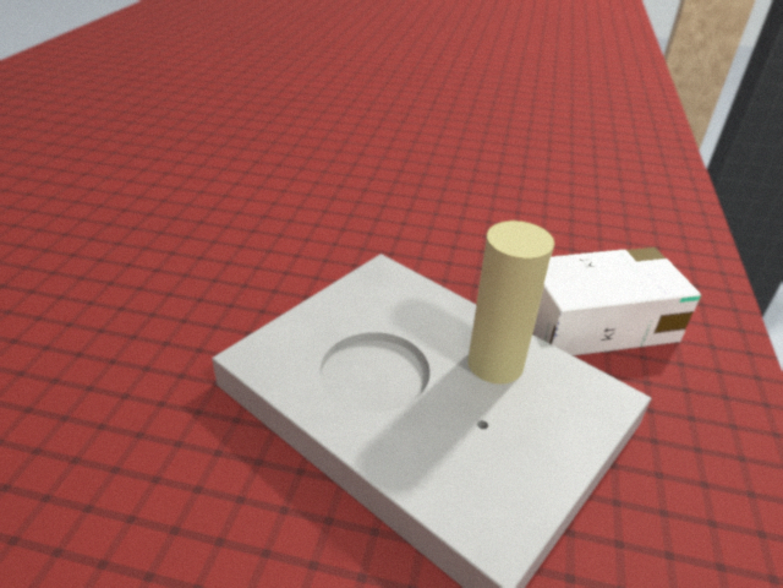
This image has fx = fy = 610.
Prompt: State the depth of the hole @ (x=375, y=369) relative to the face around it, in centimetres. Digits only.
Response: 0.5

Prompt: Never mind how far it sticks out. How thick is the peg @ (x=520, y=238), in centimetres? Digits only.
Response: 2.6

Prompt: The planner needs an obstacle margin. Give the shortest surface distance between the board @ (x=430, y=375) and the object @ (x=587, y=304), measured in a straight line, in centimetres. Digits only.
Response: 0.8

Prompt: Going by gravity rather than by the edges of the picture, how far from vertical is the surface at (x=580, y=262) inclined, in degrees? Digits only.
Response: 90

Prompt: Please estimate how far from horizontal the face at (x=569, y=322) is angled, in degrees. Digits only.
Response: 90

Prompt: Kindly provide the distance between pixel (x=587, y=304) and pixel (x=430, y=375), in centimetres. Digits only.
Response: 8.5

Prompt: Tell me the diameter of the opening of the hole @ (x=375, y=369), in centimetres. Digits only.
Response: 4.9

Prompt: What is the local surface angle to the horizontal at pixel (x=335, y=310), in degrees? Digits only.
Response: 0

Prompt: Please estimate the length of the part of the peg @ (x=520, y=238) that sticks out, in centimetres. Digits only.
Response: 6.8

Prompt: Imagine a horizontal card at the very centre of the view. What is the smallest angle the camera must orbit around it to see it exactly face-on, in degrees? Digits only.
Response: 52

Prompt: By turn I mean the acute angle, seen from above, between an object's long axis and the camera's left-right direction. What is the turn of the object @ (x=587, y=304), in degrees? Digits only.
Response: 12

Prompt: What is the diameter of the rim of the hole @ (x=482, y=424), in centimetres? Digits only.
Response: 0.5

